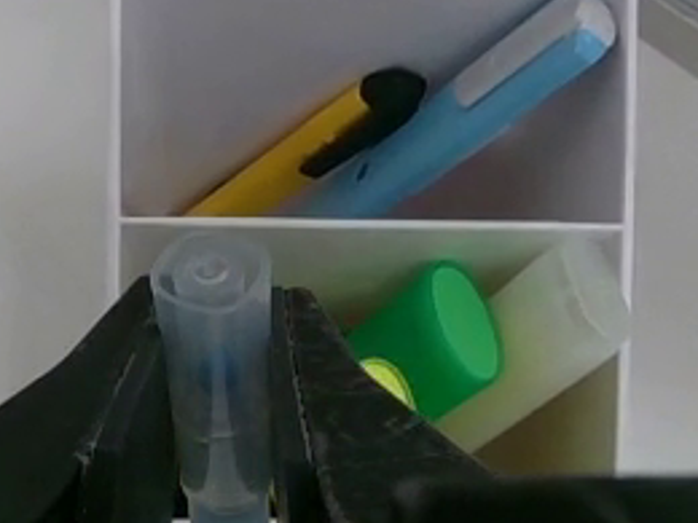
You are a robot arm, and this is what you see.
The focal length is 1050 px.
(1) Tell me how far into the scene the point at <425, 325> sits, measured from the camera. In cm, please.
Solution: 20.2 centimeters
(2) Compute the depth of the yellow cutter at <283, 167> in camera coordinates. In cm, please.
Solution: 25.5 centimeters
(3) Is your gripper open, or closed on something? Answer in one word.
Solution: Closed
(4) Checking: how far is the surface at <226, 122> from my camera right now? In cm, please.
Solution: 24.7 centimeters
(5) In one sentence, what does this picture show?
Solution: Black gripper fingers hold a translucent tube-like object over a white divided box, which has yellow-and-black and light blue items in one compartment and green and pale cylindrical items in the other.
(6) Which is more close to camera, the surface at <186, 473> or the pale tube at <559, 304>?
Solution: the surface at <186, 473>
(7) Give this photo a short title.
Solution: Gripper holding a translucent tube above a divided box
